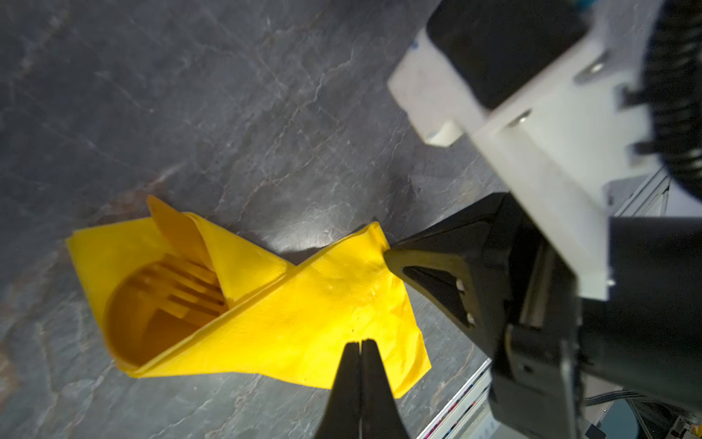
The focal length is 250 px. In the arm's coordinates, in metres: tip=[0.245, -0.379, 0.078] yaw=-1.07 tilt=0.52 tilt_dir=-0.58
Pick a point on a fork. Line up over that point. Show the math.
Fork: pixel (185, 279)
Spot straight below the gripper: (313, 296)
Gap right in the image ≈ -0.057 m
Gap up in the image ≈ 0.019 m
Image right, in the arm's axes = (cos(yaw), sin(yaw)) = (cos(-1.07), sin(-1.07)) = (0.480, -0.877)
Image up, in the arm's axes = (-sin(yaw), cos(yaw)) = (0.877, 0.480)
Move = gap right · image right + gap up · image up = -0.057 · (0.480, -0.877) + 0.019 · (0.877, 0.480) = (-0.011, 0.059) m
New position = tip + move = (0.245, -0.379) + (-0.011, 0.059) = (0.234, -0.320) m
Distance to move = √((-0.011)² + 0.059²) = 0.060 m
Lined up to begin with (within 0.02 m)? 0.060 ≥ 0.02, so no
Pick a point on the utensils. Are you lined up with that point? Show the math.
Utensils: pixel (167, 300)
Spot straight below the gripper: (313, 296)
Gap right in the image ≈ -0.065 m
Gap up in the image ≈ 0.013 m
Image right, in the arm's axes = (cos(yaw), sin(yaw)) = (cos(-1.07), sin(-1.07)) = (0.480, -0.877)
Image up, in the arm's axes = (-sin(yaw), cos(yaw)) = (0.877, 0.480)
Move = gap right · image right + gap up · image up = -0.065 · (0.480, -0.877) + 0.013 · (0.877, 0.480) = (-0.020, 0.063) m
New position = tip + move = (0.245, -0.379) + (-0.020, 0.063) = (0.225, -0.316) m
Distance to move = √((-0.020)² + 0.063²) = 0.066 m
Lined up (within 0.02 m)? 0.066 ≥ 0.02, so no
